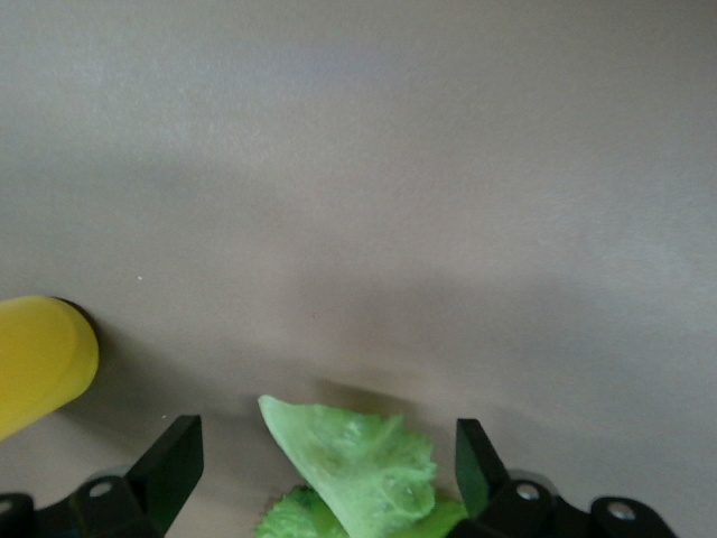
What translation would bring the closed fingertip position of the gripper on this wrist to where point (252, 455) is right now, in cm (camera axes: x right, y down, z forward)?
(-3.7, 2.1, 2.6)

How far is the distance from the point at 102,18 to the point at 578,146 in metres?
0.194

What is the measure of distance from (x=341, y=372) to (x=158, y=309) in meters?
0.082

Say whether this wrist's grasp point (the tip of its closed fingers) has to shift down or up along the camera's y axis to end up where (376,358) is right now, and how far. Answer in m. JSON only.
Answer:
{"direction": "up", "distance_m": 0.023}

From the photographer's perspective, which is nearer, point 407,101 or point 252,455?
point 407,101

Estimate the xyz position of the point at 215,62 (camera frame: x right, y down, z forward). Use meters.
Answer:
(-0.057, -0.082, 0.170)

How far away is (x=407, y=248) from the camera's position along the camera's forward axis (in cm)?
17.6

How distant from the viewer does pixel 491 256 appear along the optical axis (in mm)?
176

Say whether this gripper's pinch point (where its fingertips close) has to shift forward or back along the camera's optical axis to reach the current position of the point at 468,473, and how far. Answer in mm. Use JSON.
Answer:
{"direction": "back", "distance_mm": 35}

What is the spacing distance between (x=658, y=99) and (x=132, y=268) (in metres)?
0.221

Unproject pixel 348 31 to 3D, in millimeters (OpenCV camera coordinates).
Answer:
(-5, -92, 167)

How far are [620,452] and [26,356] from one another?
0.234 m

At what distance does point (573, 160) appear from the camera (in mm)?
170

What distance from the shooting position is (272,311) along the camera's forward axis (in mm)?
181

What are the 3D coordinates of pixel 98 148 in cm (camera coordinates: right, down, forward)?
(-10.7, -5.0, 17.5)

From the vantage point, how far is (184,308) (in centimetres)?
18.2

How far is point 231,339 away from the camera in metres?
0.183

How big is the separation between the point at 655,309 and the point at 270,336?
16.0cm

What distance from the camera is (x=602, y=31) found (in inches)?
6.45

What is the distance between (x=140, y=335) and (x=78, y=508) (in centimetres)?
9.4

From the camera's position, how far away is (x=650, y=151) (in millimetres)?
169

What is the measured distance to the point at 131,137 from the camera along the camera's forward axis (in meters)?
0.174

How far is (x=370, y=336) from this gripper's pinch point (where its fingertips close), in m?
0.039
